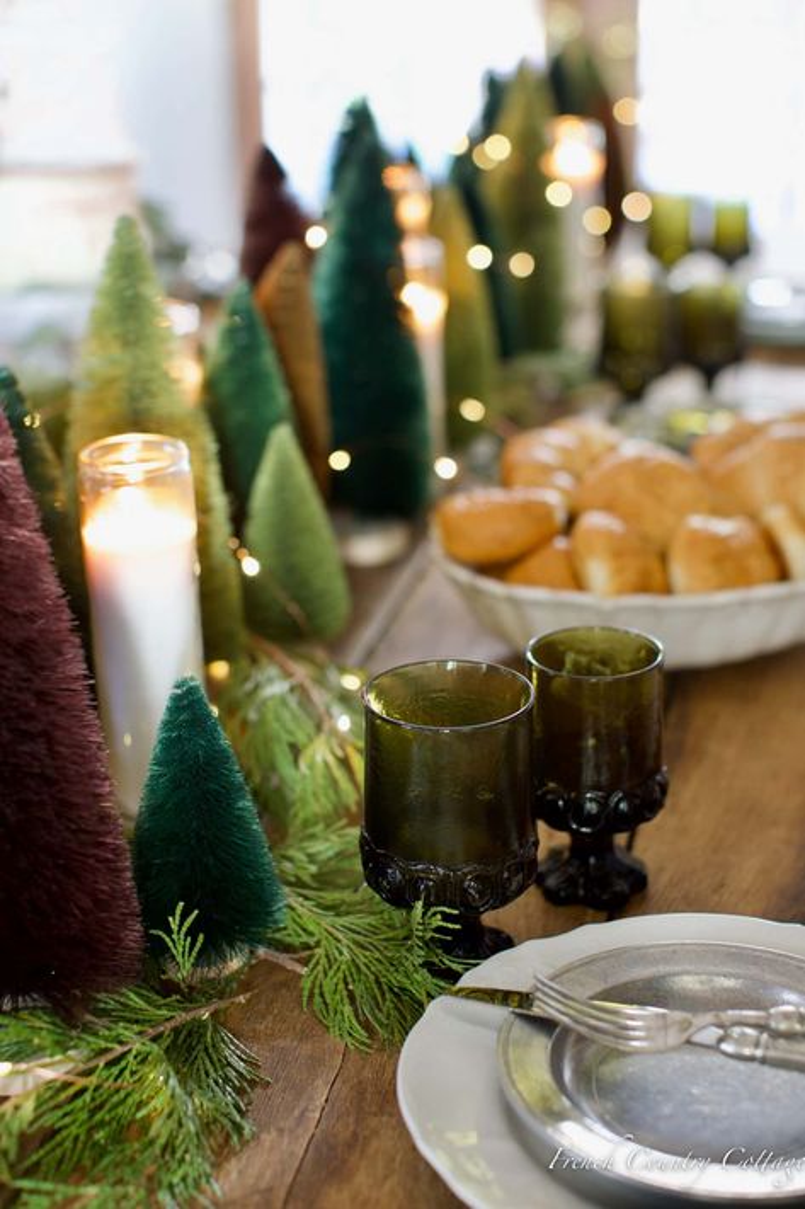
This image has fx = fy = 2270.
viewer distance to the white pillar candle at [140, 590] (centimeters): 118
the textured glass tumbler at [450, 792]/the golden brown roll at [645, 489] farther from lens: golden brown roll
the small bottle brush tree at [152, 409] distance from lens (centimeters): 127
